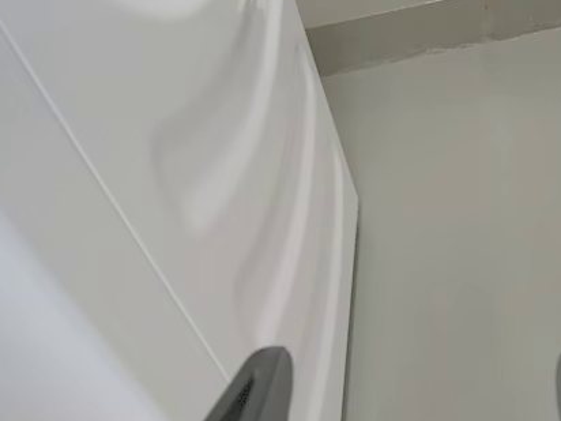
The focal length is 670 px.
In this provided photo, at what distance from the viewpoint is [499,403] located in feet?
1.704

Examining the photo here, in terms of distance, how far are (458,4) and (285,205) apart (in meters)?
0.641

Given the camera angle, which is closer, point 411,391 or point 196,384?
point 196,384

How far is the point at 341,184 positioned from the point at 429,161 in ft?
0.552

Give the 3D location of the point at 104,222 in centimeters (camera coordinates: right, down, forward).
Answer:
(-6.7, 0.6, 27.6)

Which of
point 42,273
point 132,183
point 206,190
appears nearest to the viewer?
point 42,273

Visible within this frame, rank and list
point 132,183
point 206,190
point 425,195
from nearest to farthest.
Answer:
point 132,183 < point 206,190 < point 425,195

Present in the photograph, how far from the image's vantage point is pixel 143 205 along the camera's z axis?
30.5cm

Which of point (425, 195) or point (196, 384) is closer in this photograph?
point (196, 384)

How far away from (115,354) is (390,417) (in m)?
0.340

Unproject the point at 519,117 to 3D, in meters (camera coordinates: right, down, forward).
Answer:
(0.303, -0.120, 0.842)

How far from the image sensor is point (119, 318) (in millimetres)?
274

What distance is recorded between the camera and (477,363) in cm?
56.0

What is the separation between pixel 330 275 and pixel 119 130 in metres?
0.325

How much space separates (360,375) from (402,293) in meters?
0.106

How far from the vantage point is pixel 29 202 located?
0.788 ft

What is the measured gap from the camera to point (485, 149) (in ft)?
2.664

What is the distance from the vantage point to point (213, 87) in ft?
1.356

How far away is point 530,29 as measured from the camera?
0.999m

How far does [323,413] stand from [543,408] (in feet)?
0.590

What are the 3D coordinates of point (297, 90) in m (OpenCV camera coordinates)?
(0.016, -0.102, 0.608)

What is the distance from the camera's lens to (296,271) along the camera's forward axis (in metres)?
0.497

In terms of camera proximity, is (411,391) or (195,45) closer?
(195,45)
